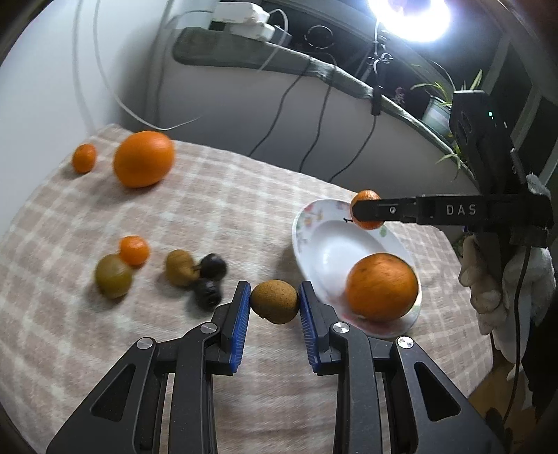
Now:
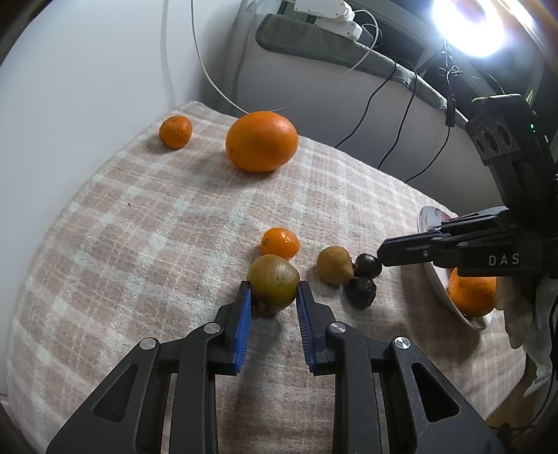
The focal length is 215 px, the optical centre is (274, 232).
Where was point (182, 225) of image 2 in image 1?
[73, 239]
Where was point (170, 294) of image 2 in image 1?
[56, 290]
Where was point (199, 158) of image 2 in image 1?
[99, 179]
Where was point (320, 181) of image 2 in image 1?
[199, 188]
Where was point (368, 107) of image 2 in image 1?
[282, 106]
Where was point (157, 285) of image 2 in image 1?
[51, 284]
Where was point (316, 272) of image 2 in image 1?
[166, 274]
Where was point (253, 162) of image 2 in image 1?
[130, 180]
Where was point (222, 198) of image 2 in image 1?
[105, 214]
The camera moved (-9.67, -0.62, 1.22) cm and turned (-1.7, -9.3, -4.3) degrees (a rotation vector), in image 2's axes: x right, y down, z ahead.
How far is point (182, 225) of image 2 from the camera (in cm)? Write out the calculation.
Match in image 1: (73, 239)
Lens distortion: too large to triangulate
Depth ≈ 15.1 cm
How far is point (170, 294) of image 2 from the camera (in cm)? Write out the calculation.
Match in image 1: (56, 290)
Lens distortion: too large to triangulate
Depth ≈ 11.6 cm
